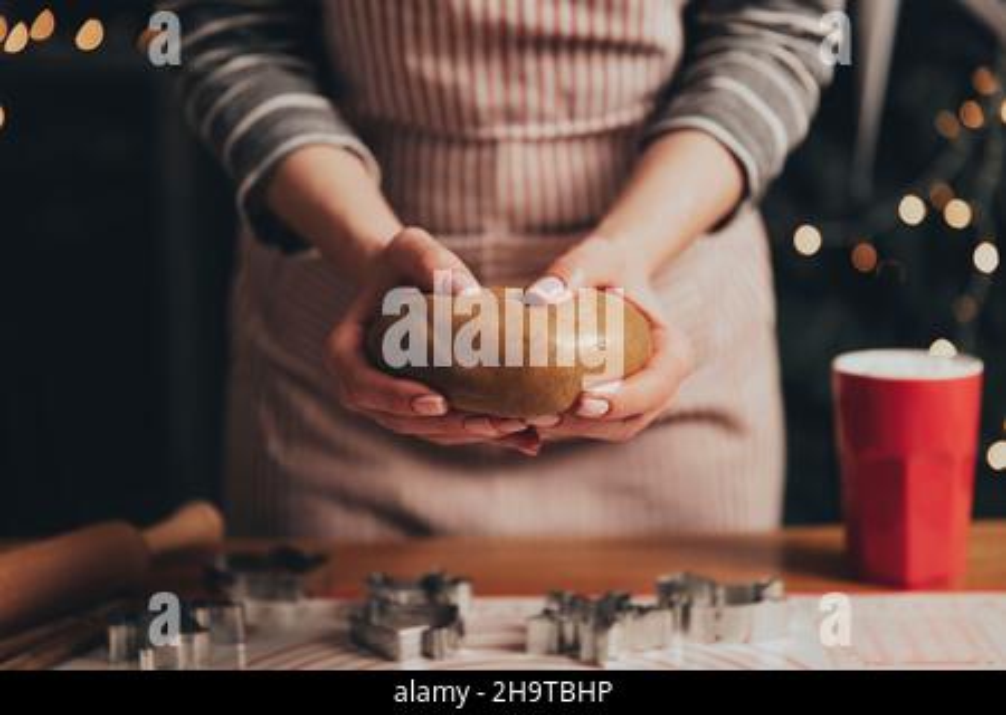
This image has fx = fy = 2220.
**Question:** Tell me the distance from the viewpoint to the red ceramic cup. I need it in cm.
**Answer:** 116 cm

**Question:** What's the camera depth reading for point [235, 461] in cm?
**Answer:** 141 cm

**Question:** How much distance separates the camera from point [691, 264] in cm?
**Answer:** 133 cm

